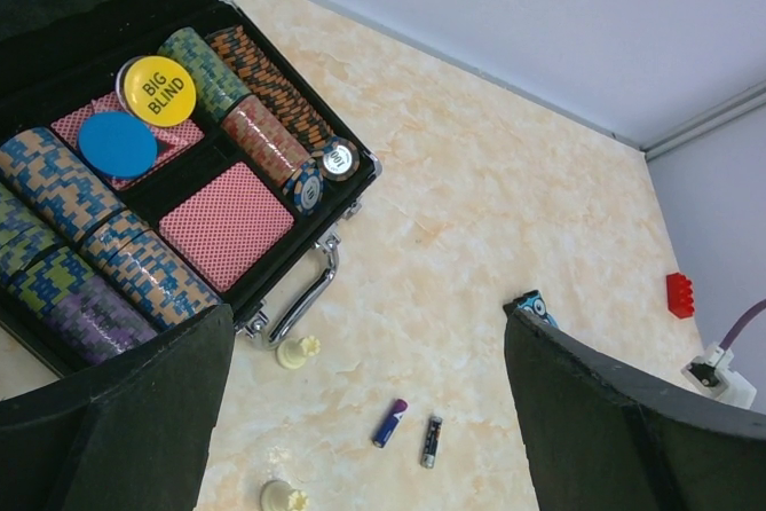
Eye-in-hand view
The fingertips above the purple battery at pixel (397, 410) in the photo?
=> Yes.
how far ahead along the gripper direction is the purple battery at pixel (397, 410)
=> About 0.086 m along the axis.
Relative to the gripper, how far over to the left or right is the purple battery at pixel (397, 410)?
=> Looks like 0.028 m to the right.
